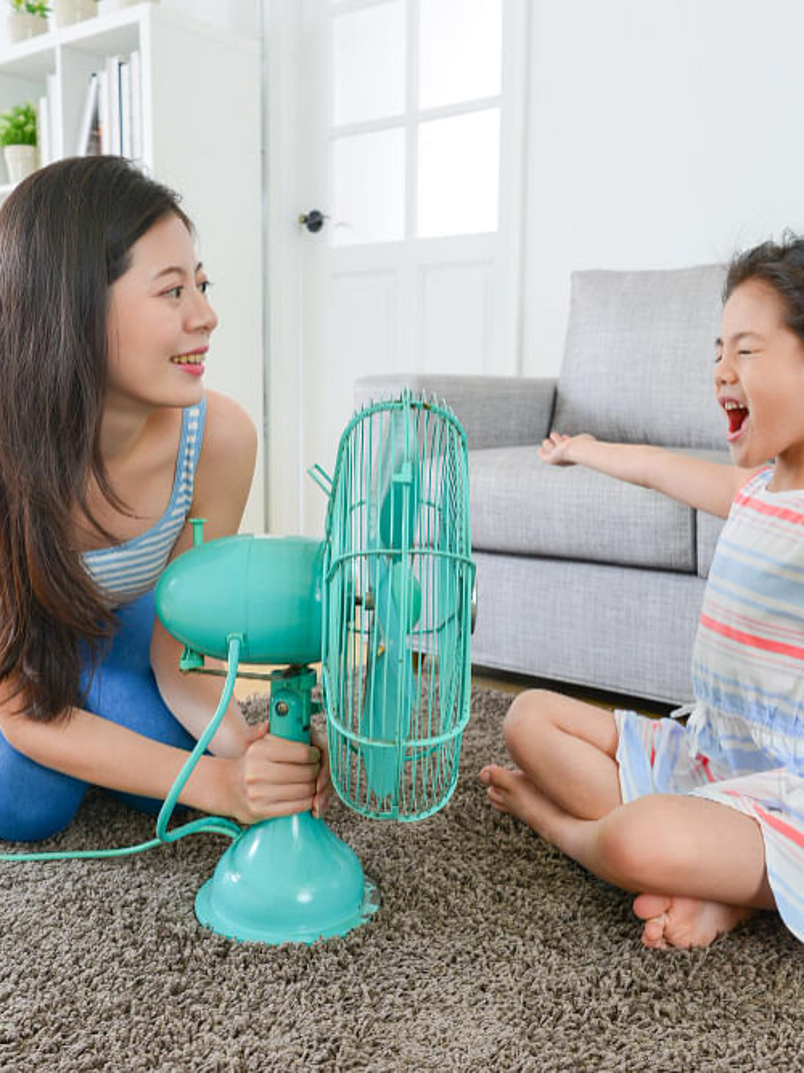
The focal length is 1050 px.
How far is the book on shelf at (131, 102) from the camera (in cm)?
328.5
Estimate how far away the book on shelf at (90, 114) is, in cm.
344.7
